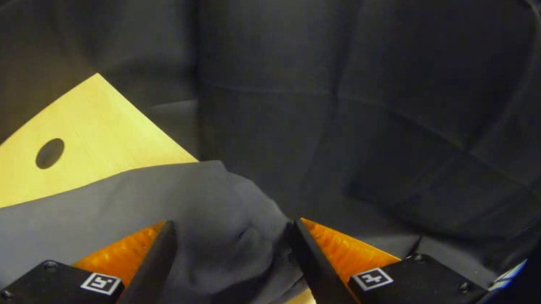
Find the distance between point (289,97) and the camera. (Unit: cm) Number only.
47

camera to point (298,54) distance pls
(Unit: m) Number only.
0.39

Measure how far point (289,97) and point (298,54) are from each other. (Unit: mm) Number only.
107

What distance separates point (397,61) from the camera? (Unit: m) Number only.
0.35

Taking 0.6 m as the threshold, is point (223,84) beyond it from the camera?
No

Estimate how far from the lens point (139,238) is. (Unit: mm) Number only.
115

